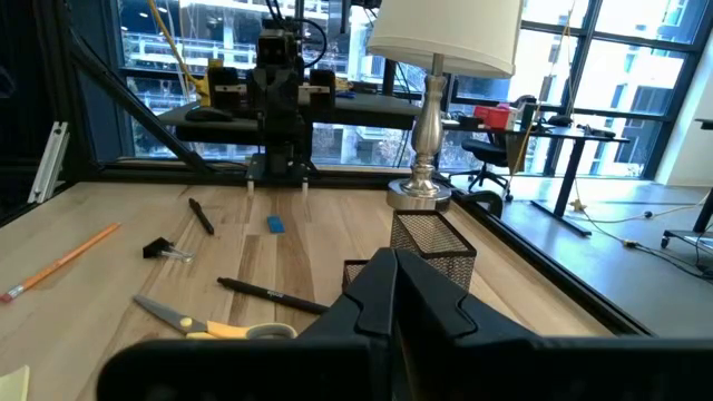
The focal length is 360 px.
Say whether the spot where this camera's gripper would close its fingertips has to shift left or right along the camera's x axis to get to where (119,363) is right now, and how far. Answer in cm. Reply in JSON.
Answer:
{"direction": "left", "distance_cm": 3.4}

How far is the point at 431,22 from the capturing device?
0.527m

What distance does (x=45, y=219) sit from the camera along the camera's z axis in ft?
1.666

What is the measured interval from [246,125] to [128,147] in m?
2.491

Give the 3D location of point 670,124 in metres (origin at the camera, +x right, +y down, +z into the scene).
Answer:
(3.776, -0.943, 4.407)

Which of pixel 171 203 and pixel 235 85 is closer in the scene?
pixel 235 85

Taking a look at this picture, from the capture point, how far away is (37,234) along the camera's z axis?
470 mm

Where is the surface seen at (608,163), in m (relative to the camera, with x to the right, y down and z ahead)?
(3.043, -0.466, 4.445)

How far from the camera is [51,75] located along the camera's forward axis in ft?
1.945

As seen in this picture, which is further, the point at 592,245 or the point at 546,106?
the point at 546,106

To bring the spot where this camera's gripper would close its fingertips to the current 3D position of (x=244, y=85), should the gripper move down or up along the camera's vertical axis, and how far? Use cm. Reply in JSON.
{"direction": "up", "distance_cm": 19.3}

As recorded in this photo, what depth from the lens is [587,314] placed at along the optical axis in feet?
1.390

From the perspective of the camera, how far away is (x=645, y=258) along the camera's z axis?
8.648 ft

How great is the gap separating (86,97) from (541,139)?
13.492ft

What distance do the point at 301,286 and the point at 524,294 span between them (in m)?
0.277

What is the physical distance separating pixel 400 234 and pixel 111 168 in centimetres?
61.7

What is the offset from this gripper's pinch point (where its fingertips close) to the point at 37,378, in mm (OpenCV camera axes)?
(-259, 117, 165)

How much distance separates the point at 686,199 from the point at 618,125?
3.786 feet

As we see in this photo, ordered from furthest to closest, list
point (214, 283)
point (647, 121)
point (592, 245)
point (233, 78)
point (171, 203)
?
point (647, 121), point (592, 245), point (171, 203), point (233, 78), point (214, 283)

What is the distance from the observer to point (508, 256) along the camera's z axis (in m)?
0.549

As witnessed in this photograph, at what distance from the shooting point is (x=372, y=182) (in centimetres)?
79.6

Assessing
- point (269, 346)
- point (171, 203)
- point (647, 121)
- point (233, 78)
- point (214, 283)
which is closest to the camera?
point (269, 346)

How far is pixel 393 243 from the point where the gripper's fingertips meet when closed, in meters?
0.302

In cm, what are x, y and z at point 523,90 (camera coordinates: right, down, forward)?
(168.0, -115.7, 378.3)

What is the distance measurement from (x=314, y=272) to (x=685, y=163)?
18.728 feet

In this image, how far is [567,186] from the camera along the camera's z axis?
324.5cm

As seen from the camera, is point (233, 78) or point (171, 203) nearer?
point (233, 78)
